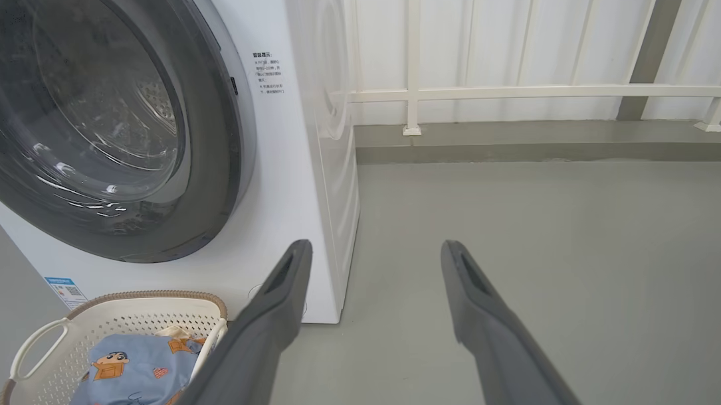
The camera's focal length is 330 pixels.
Between point (101, 325) and point (543, 101), the more distant from the lens is point (543, 101).
Between point (652, 70) and point (278, 246), the more distant from the lens is point (652, 70).
Between point (621, 298) and point (79, 174), the more distant from the lens is point (621, 298).
By my estimate, point (666, 42) is 99.6 cm from the camera.
Taking depth into account, point (666, 42) and point (79, 174) are 158.5 cm apart.
